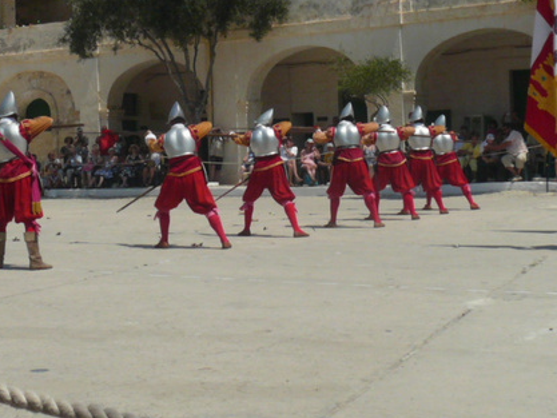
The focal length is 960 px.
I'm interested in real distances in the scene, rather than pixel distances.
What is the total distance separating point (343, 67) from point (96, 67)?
768 cm

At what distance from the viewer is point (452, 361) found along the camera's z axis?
4841 millimetres

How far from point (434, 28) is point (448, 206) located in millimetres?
6874

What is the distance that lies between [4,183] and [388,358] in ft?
17.1

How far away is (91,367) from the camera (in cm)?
482

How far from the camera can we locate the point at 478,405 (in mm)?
4092

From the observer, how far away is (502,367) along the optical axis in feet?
15.5

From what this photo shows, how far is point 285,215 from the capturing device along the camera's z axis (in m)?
15.9

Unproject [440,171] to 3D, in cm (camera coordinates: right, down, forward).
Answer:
(269, -63, 1618)

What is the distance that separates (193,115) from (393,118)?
5738mm

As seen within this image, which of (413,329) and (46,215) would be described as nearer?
(413,329)

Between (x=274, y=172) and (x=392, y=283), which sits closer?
(x=392, y=283)

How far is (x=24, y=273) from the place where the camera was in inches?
343

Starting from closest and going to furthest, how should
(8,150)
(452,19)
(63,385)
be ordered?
1. (63,385)
2. (8,150)
3. (452,19)

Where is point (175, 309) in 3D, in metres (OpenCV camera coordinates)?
(-0.69, 0.67, 6.46)

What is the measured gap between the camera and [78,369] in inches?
189

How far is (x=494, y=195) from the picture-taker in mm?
18785

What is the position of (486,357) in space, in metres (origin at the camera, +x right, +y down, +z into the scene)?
(1.04, 0.74, 4.94)

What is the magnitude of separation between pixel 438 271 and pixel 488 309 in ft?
5.88

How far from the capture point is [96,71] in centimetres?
2721

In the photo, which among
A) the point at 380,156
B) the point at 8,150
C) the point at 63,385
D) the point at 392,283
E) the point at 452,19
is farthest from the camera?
the point at 452,19

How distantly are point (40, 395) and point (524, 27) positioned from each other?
19065 mm

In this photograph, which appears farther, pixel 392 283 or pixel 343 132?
pixel 343 132
